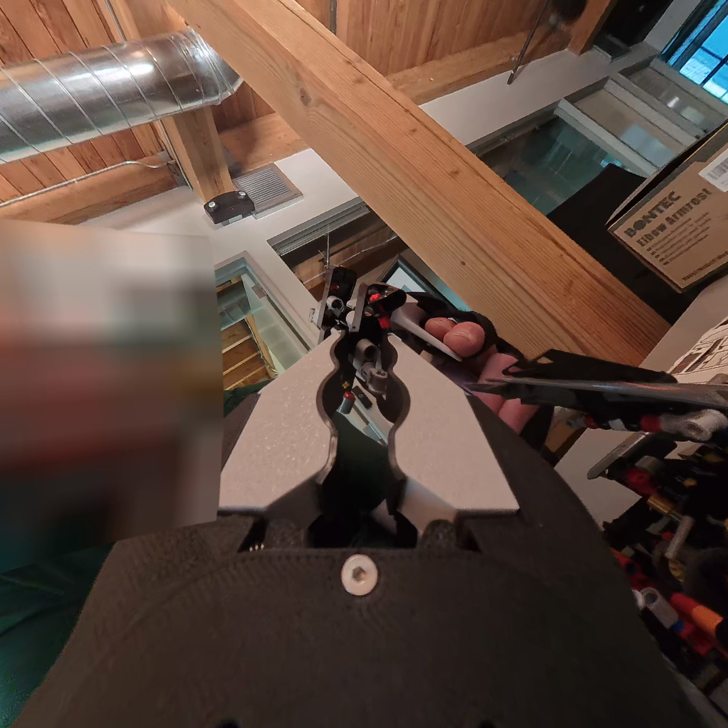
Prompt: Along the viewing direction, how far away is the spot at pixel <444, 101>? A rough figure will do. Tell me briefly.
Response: The range from the camera to the spot at pixel <444, 101> is 10 feet.

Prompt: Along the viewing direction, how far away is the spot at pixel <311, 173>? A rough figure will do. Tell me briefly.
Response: The range from the camera to the spot at pixel <311, 173> is 8 feet.

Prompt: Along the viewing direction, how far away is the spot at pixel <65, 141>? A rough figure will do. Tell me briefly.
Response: The range from the camera to the spot at pixel <65, 141> is 4 feet.

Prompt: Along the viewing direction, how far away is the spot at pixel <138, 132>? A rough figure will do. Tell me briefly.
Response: The range from the camera to the spot at pixel <138, 132> is 7 feet.

